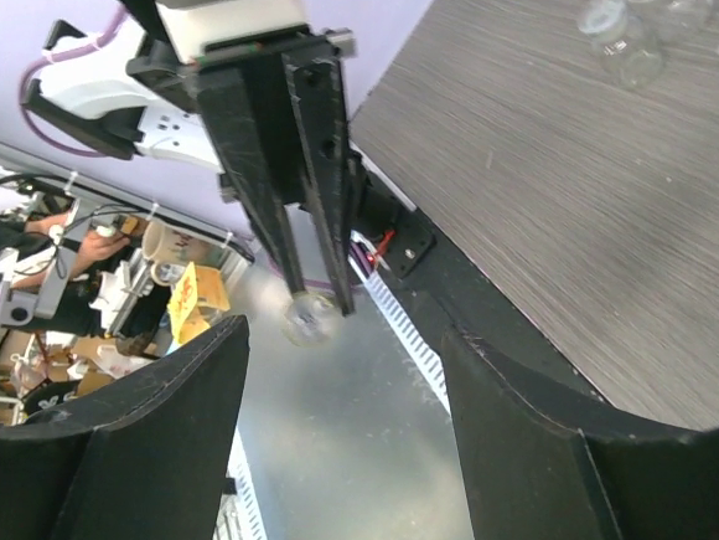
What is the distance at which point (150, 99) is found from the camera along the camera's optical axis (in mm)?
422

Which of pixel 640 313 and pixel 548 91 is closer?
pixel 640 313

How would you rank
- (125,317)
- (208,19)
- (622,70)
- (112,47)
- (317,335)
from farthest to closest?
1. (125,317)
2. (622,70)
3. (112,47)
4. (317,335)
5. (208,19)

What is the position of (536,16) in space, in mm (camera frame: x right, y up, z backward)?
(214, 307, -586)

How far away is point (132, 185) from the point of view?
80.4cm

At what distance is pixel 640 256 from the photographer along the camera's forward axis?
1.372ft

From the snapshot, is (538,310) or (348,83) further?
(348,83)

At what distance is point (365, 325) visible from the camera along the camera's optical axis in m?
0.65

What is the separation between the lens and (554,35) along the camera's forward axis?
55.7 cm

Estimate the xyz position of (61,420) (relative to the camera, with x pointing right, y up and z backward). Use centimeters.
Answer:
(-4.1, -2.1, -6.6)

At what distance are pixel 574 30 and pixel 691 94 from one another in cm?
16.8

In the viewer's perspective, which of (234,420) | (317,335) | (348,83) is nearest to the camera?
(234,420)

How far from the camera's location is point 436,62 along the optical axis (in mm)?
702

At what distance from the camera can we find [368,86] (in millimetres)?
868

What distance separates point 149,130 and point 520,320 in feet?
1.42

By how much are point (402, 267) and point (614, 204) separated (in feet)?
0.84

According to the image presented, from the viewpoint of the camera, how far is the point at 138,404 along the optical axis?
7.8 centimetres

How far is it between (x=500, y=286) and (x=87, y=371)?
3728 mm

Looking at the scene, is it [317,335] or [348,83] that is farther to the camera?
[348,83]

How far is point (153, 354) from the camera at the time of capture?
1.81m

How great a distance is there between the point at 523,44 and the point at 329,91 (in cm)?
47.8

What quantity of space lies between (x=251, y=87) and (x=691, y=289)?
366 millimetres

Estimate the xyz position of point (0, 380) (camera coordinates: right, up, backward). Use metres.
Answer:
(-3.130, -0.962, -4.145)
